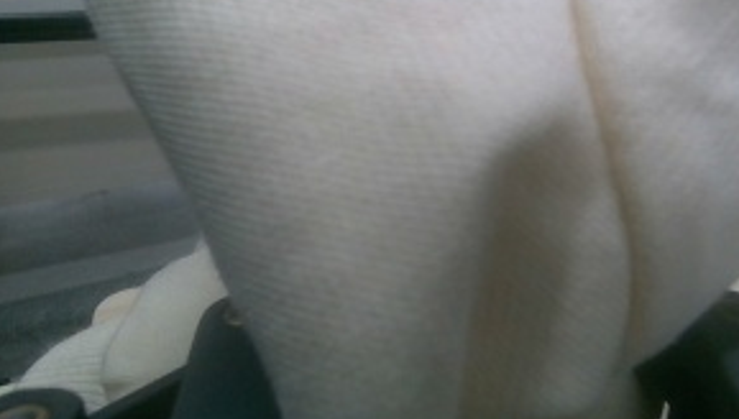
excess range of pixel 67,134 relative to the cream cloth @ 428,159 ... 4.0 feet
proximity winner pixel 106,208 vs pixel 435,57 ... Pixel 435,57
pixel 75,259 z-depth ... 4.8 feet
pixel 548,254 z distance from camera ... 0.2 feet
pixel 8,177 depth (from camera) ... 4.2 feet
camera-to-pixel 93,123 distance ... 4.2 feet
